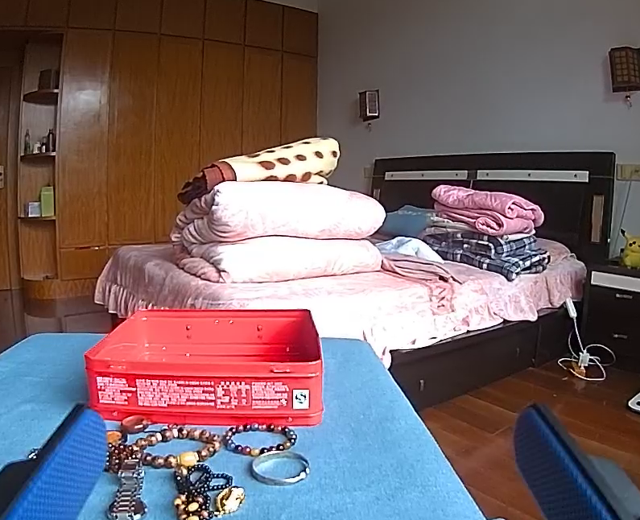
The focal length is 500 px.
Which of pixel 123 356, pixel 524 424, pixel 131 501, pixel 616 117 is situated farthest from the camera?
pixel 616 117

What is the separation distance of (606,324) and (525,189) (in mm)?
1000

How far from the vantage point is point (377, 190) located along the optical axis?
3.76m

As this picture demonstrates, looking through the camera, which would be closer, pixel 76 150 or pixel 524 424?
pixel 524 424

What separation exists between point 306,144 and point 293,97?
2.80 meters

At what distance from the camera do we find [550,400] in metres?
1.70

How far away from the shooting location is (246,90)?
13.269 ft

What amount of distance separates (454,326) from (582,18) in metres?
2.02

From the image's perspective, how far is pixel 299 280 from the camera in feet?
5.25

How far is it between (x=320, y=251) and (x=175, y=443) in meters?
1.26

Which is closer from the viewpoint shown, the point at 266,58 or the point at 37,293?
the point at 37,293

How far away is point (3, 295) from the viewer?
3.41 metres

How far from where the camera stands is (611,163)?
2256 millimetres

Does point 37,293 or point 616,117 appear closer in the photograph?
point 616,117

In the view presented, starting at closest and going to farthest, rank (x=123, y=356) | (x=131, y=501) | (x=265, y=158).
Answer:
(x=131, y=501)
(x=123, y=356)
(x=265, y=158)

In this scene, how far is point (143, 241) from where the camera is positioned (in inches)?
145.44

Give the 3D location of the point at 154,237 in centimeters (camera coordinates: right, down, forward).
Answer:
(-129.4, -17.8, 374.4)

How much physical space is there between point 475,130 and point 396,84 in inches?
34.01

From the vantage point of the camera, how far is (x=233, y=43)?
3.92m

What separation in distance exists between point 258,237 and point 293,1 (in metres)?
3.52

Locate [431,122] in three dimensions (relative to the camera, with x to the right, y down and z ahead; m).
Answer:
(0.786, -0.965, 3.332)

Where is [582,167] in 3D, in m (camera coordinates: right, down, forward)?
(1.428, -0.507, 2.398)

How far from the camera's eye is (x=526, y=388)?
1.83m
